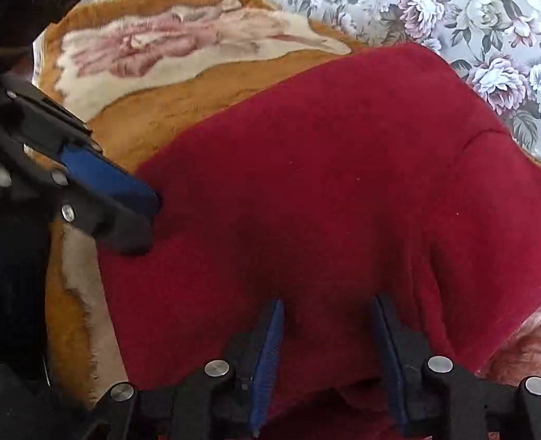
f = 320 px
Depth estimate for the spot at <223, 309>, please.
4.9 inches.
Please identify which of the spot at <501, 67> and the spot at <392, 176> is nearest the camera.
The spot at <392, 176>.
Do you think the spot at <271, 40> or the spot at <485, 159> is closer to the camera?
The spot at <485, 159>.
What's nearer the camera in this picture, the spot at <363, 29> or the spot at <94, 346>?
The spot at <94, 346>.
